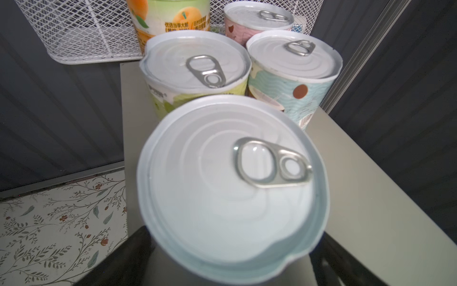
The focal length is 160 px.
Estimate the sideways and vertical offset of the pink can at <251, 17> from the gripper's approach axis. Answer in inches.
1.0 in right / 4.8 in up

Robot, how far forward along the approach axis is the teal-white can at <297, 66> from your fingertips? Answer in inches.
about 2.7 in

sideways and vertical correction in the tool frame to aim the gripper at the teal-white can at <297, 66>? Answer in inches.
2.1 in right / 3.2 in up

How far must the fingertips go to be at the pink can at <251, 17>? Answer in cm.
about 18.8 cm

